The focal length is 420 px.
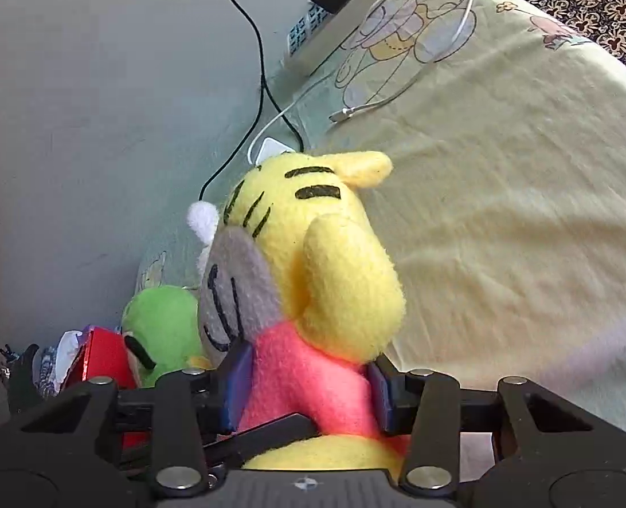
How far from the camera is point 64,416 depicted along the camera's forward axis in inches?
2.81

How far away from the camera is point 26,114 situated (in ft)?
1.910

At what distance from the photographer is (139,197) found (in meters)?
0.755

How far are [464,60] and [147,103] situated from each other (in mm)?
524

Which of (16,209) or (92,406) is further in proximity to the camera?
(16,209)

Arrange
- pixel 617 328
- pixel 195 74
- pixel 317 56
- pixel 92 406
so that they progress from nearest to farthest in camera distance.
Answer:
pixel 92 406 → pixel 617 328 → pixel 317 56 → pixel 195 74

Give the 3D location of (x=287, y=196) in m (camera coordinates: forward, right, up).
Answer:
(0.131, -0.008, 0.018)

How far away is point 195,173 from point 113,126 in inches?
6.77

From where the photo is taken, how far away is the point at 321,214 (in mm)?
123

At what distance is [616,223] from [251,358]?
0.545ft

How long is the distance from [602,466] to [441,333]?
0.571ft

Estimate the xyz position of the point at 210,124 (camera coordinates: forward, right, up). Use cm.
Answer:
(67.7, -17.0, 21.6)

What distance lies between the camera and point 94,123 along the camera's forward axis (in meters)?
0.629

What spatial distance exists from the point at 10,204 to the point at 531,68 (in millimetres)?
879

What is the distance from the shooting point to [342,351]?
0.113 meters

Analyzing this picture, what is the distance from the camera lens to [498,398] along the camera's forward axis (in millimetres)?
84

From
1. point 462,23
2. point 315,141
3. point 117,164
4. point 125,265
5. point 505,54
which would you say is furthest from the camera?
point 125,265

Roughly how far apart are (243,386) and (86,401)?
46 mm

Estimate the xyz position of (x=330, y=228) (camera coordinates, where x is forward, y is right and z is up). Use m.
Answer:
(0.114, 0.005, 0.007)

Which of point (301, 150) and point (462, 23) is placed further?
point (301, 150)

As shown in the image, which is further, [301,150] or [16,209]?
[16,209]

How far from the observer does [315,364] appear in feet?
0.370

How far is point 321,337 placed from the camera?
0.113 metres
